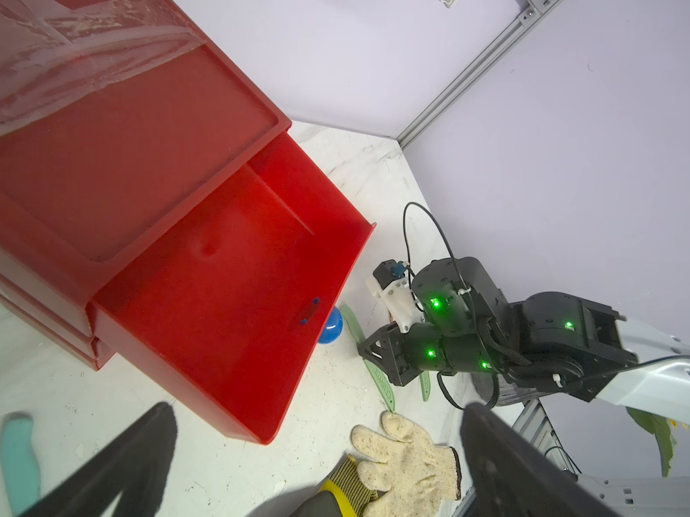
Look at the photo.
Need the closer of point (x=355, y=17) and point (x=119, y=214) to the camera.
=> point (x=119, y=214)
How far away from the viewer does point (x=77, y=200) sit (inches)? Leave out the unit.
=> 4.8
Under 4 inches from the camera, point (x=62, y=18)? (yes/no)
=> No
What distance is point (x=495, y=74) from the camera at (inches)? Leave out the unit.
=> 28.1
